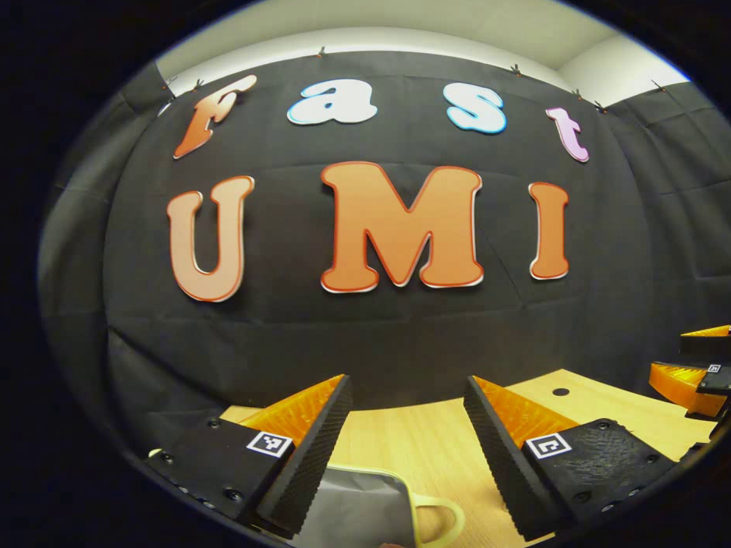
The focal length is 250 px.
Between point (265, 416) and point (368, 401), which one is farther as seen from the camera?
point (368, 401)

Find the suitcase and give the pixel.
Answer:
(354, 507)

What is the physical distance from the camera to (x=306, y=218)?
20.76 inches

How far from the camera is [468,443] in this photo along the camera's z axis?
374 mm

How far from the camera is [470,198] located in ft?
1.704

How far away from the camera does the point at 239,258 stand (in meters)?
0.521

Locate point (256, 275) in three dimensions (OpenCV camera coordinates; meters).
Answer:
(-0.254, 0.004, 0.535)

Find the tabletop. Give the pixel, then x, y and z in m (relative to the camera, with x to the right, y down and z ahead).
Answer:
[426, 445], at (0.110, 0.422, 0.402)

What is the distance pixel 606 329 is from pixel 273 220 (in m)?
1.104

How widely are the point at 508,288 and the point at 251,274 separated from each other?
618 mm

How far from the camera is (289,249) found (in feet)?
1.743

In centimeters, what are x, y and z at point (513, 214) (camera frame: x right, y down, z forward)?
(36.7, -17.4, 52.7)

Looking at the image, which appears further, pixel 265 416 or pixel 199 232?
pixel 199 232

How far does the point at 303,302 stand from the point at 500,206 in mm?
537

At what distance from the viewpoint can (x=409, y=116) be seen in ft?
1.686

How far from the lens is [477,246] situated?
1.750 feet

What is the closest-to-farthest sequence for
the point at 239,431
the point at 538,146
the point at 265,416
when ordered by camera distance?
the point at 239,431 < the point at 265,416 < the point at 538,146

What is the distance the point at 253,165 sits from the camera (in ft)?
1.730

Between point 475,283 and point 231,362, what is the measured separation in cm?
66.4
